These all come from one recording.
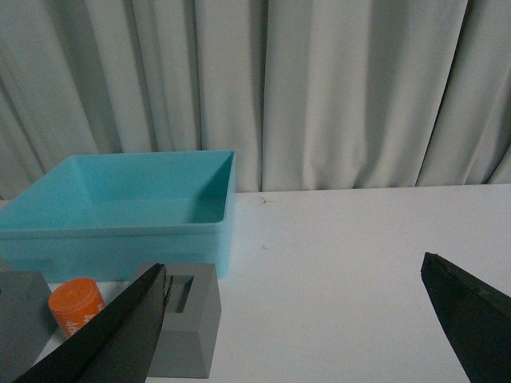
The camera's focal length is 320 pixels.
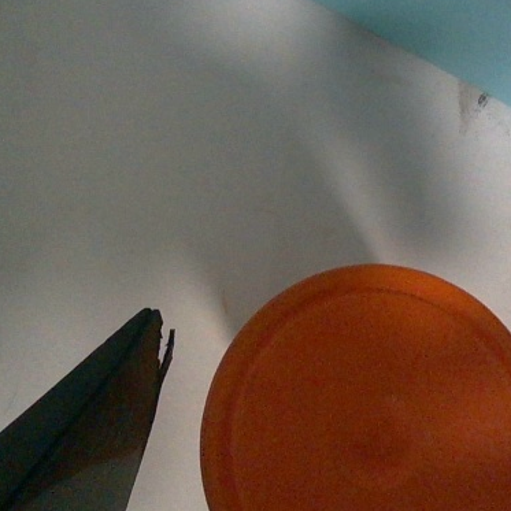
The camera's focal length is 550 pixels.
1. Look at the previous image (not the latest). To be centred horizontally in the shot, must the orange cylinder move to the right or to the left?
right
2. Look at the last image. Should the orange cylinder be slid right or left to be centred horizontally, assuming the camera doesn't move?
left
